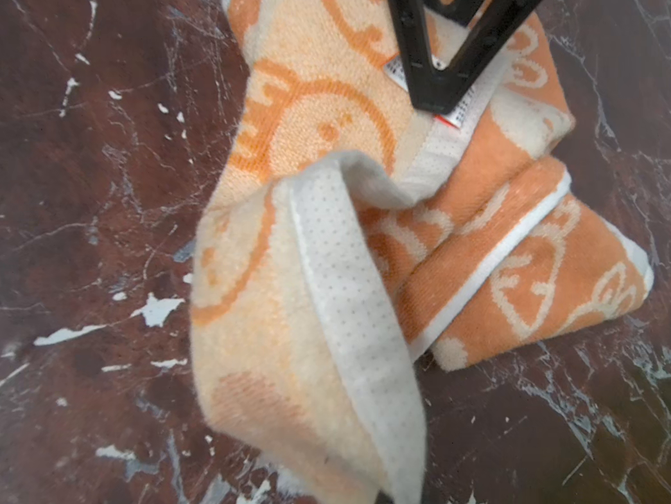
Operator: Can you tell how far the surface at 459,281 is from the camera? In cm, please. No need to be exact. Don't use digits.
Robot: Sixteen centimetres.
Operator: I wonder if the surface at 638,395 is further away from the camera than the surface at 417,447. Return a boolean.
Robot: True
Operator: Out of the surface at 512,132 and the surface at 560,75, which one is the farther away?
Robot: The surface at 560,75.
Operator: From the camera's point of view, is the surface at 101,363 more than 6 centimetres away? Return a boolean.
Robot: True
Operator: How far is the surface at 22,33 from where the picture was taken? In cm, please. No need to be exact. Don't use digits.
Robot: Sixteen centimetres.
